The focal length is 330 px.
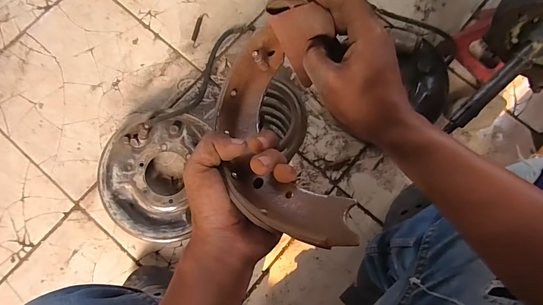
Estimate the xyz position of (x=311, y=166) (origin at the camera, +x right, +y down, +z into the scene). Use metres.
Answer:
(0.090, 0.031, 0.747)

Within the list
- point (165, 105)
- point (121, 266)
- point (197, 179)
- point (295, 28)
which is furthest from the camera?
point (165, 105)

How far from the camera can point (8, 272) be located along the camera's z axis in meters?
0.691

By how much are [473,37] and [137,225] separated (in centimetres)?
84.0

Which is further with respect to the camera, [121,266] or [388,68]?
[121,266]

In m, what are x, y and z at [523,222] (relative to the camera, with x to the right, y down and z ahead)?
(0.189, 0.052, 0.245)

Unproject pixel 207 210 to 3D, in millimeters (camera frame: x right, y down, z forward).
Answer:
(-48, 43, 245)

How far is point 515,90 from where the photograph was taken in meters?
0.788

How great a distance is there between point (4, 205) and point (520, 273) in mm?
903

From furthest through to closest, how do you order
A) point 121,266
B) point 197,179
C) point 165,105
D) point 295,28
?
point 165,105, point 121,266, point 295,28, point 197,179

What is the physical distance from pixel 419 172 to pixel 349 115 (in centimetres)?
7.4

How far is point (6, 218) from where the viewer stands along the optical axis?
71.3 cm

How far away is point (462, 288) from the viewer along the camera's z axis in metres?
0.332

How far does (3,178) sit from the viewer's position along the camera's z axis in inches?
28.76

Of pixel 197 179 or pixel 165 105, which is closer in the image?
pixel 197 179

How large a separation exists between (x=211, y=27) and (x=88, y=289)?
0.646 metres

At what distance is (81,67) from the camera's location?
2.543ft

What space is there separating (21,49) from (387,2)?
0.898m

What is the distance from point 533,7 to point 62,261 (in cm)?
93.9

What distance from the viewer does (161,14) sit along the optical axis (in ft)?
2.637

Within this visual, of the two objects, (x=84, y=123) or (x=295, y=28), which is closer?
(x=295, y=28)

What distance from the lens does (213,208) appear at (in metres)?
0.242

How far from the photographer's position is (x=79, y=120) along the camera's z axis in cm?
75.7
